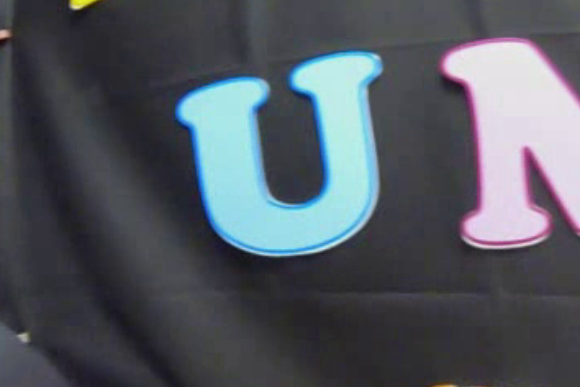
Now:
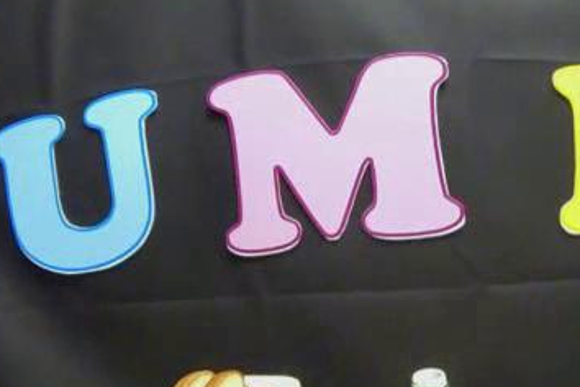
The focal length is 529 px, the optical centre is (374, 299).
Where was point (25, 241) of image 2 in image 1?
[218, 217]
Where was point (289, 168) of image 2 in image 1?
[539, 150]
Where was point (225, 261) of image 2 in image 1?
[458, 252]
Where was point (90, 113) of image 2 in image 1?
[299, 77]
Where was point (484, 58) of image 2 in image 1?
out of view
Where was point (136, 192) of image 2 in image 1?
[356, 167]
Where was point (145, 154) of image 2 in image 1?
[366, 125]
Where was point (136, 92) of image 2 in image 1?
[355, 55]
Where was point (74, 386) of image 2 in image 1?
[266, 380]
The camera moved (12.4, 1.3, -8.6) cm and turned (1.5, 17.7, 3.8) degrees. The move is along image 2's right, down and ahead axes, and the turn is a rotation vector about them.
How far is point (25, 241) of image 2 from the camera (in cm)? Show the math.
Same point in image 1: (218, 217)
Lens distortion: too large to triangulate
Depth ≈ 74.0 cm
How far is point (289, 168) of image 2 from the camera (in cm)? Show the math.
Same point in image 1: (539, 150)
Lens distortion: too large to triangulate
Depth ≈ 74.6 cm
